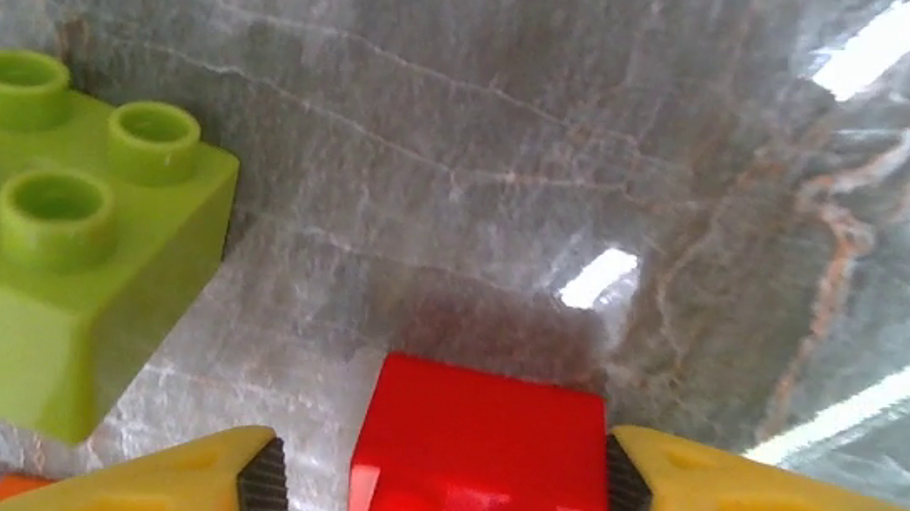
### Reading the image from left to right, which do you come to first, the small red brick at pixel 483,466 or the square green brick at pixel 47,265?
The square green brick

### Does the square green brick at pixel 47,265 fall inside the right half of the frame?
No

